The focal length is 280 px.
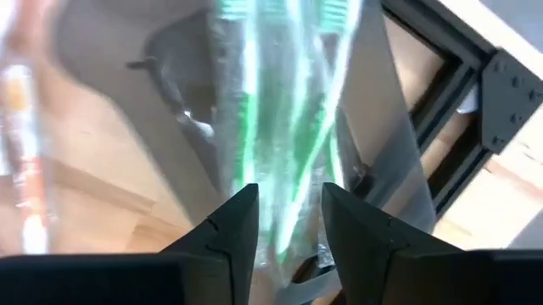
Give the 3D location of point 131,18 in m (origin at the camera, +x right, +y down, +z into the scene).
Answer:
(-0.092, -0.088, 0.183)

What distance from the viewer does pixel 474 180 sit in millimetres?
254

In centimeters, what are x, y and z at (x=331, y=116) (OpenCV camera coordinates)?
(3.2, -1.8, 14.7)

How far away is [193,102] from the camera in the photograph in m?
0.205

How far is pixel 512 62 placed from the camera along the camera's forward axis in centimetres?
19.9

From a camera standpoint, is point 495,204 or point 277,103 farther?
point 495,204

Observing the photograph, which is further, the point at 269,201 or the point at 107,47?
the point at 107,47

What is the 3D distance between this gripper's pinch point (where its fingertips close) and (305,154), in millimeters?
46

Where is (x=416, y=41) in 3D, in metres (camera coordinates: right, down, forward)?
(0.110, -0.082, 0.207)

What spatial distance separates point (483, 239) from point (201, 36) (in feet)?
1.058

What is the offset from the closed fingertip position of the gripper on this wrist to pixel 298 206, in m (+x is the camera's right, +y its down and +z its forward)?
(0.006, 0.014, 0.054)

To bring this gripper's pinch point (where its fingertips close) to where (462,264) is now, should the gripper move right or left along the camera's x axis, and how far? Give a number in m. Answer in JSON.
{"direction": "right", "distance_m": 0.018}

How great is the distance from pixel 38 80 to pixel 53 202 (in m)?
0.094

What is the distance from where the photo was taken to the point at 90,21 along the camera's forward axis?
18.2 cm

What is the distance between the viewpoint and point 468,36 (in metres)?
0.193

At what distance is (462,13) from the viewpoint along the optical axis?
0.659ft

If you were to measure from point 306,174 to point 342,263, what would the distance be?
0.071 meters

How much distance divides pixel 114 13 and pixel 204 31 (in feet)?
0.194

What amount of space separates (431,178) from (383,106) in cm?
8.3

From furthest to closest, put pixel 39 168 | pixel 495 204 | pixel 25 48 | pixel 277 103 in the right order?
pixel 495 204, pixel 39 168, pixel 25 48, pixel 277 103

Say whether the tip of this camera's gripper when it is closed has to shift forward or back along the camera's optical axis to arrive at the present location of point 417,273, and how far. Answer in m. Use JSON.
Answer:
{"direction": "back", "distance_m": 0.058}

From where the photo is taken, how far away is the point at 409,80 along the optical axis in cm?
21.5

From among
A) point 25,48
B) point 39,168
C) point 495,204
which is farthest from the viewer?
point 495,204

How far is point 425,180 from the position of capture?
0.784 ft

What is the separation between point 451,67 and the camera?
0.676 feet

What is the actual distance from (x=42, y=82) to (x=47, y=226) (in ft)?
0.374

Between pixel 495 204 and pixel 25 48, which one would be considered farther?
pixel 495 204
